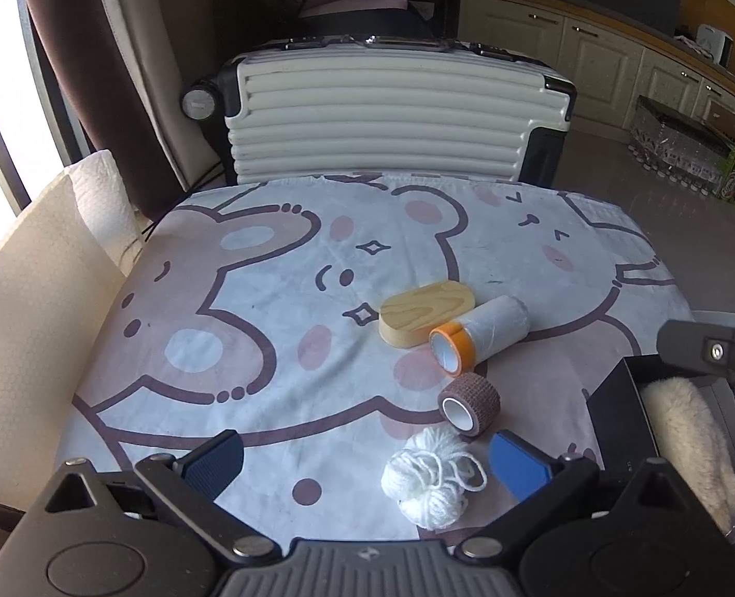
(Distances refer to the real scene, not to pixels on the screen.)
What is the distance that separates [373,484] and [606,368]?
0.25 meters

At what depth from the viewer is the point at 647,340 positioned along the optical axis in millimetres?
345

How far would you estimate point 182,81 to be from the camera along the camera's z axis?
42.4 cm

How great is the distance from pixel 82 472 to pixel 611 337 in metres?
0.43

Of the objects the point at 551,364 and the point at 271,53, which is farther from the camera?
the point at 271,53

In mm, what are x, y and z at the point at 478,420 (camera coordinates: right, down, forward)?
(79, 84, 254)

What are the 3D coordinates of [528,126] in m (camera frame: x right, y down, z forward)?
(0.225, -0.250, 0.476)

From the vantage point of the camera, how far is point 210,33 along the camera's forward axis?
572mm

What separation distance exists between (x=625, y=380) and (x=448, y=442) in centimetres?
14.6

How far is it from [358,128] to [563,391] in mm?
405

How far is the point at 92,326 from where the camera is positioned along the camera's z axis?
373 millimetres

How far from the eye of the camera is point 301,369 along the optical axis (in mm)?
321

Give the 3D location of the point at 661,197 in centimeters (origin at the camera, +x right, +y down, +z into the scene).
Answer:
(96.0, -36.7, 97.3)

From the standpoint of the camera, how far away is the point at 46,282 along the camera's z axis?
311 mm

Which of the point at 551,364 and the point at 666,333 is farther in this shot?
the point at 551,364

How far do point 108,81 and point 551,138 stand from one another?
0.60 metres

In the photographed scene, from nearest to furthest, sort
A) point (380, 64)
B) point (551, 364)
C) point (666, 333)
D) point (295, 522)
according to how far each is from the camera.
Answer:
point (666, 333) → point (295, 522) → point (551, 364) → point (380, 64)

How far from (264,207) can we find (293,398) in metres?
0.29

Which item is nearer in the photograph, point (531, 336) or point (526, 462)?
point (526, 462)

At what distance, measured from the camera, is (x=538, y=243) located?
44.8cm

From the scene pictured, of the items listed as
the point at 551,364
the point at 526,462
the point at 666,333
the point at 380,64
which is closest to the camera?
the point at 526,462

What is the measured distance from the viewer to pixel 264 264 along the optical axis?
1.371 ft

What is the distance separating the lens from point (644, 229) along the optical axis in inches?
32.21
